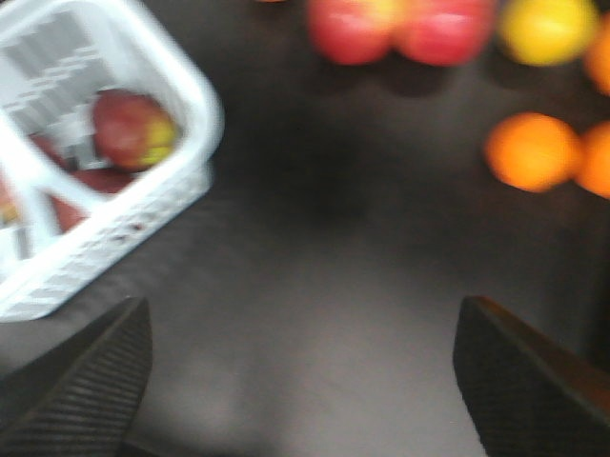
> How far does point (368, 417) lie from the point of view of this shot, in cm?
Maybe 45 cm.
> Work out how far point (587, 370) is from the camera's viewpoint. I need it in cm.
Depth: 8 cm.
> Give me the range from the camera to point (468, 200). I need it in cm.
51 cm from the camera.
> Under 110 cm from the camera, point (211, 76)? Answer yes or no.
yes
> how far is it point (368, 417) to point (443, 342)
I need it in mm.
Close to 142 mm.
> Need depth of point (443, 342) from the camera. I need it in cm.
About 35 cm.
